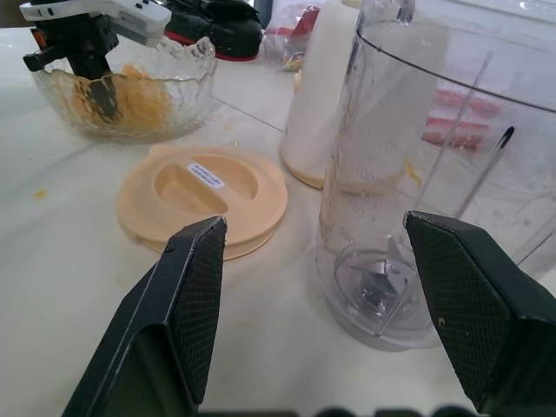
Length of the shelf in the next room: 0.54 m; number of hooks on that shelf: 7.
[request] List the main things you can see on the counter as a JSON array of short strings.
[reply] ["clear bowl with orange residue", "black and white tool", "round peach-coloured lid", "clear plastic jar", "white cylindrical object", "clear plastic bag"]
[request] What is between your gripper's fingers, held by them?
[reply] Nothing, it isn't holding anything
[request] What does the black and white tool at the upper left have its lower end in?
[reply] A clear glass bowl
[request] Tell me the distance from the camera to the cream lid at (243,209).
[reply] about 0.263 m
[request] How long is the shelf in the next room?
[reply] The shelf in the next room is 0.54 m long.
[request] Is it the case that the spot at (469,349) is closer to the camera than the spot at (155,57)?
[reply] yes
